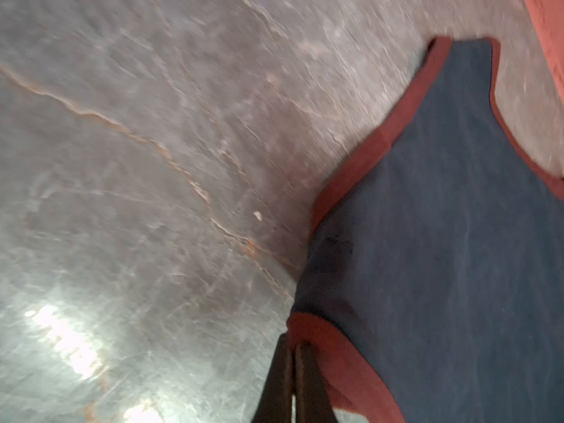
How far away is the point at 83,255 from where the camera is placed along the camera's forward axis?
11.9 cm

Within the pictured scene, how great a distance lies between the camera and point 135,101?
0.132 m

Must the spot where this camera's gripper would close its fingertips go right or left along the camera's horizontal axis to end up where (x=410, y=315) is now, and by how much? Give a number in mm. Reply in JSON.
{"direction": "right", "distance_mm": 93}

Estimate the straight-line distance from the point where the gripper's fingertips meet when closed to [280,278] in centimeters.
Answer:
6.1

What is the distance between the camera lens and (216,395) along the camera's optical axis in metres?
0.136

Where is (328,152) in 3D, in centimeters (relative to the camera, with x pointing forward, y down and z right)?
(17.5, -4.1, 3.5)

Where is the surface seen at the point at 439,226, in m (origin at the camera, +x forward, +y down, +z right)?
(0.198, 0.012, 0.137)

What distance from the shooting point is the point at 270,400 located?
63mm

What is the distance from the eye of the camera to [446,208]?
0.204 m

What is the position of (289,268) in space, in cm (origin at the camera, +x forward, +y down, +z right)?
(15.7, 3.5, 0.5)

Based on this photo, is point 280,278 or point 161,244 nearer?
point 161,244

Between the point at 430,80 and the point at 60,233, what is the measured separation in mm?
292

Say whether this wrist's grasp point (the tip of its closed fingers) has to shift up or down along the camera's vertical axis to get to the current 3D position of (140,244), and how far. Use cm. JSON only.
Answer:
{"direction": "up", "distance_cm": 3.4}

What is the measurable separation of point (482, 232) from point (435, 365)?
12.5 cm

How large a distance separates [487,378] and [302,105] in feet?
0.882

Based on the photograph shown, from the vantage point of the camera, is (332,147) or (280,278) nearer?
(280,278)

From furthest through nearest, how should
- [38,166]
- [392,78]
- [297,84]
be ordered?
1. [392,78]
2. [297,84]
3. [38,166]

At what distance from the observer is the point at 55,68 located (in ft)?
0.395

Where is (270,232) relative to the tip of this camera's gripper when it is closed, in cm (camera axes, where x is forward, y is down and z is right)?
(6.1, -3.8, -1.1)

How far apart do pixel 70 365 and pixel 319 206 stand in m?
0.151

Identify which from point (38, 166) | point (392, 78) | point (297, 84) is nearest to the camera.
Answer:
point (38, 166)

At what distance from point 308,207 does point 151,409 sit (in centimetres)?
13.5

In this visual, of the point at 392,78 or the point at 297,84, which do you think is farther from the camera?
the point at 392,78

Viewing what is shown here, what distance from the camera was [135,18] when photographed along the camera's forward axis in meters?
0.135

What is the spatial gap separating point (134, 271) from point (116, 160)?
5.4 centimetres

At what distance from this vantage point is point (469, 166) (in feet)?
0.732

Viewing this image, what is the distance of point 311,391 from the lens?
0.065 meters
